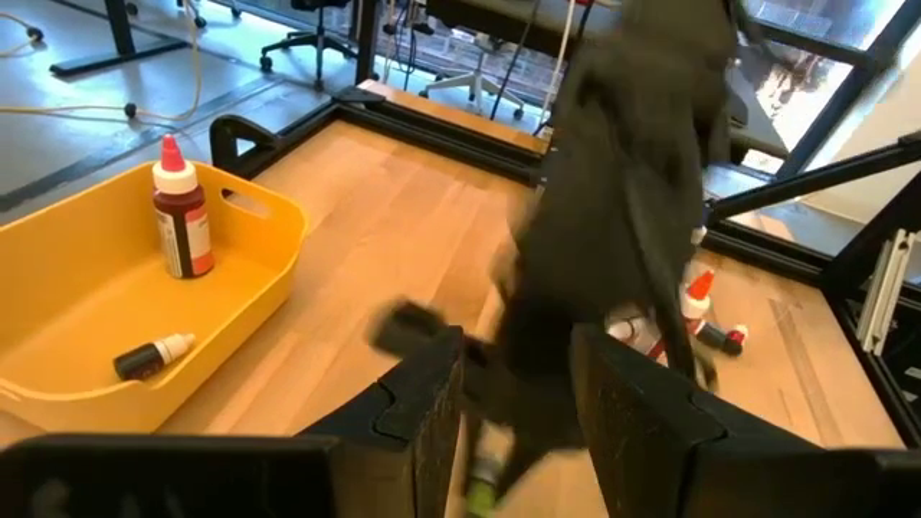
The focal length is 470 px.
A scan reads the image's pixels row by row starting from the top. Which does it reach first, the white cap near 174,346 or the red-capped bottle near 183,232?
the red-capped bottle
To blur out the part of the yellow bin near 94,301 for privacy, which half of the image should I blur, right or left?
left
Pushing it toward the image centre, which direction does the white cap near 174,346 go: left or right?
right
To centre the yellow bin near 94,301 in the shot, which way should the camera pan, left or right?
left
